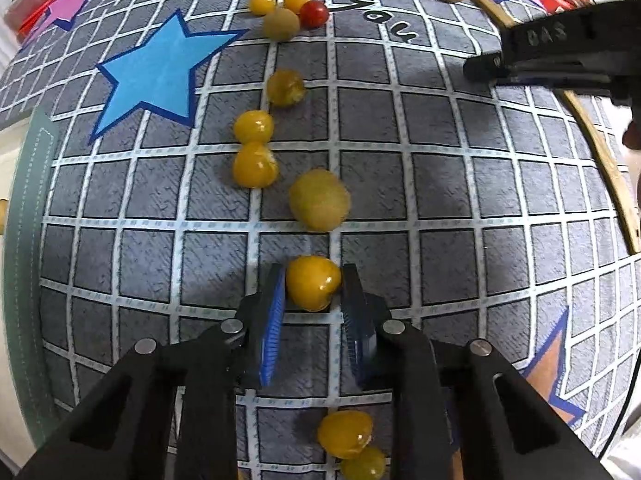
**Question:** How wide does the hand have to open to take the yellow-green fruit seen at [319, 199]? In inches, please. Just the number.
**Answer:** 1.0

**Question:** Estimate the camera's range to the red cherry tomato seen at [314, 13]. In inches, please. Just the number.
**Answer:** 6.6

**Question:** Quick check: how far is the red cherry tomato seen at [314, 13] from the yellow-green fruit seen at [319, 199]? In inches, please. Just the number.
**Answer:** 5.4

